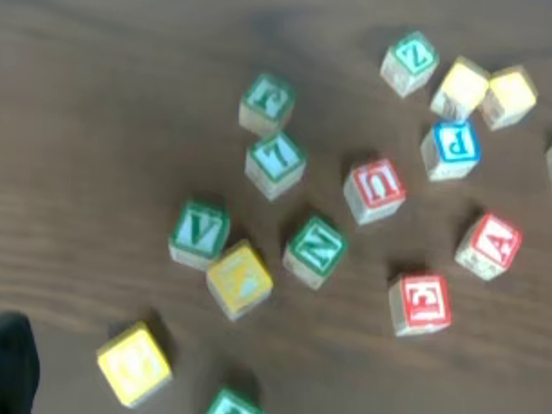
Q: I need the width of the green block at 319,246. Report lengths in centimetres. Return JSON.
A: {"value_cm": 3.2}
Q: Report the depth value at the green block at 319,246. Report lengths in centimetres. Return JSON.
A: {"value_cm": 37.2}
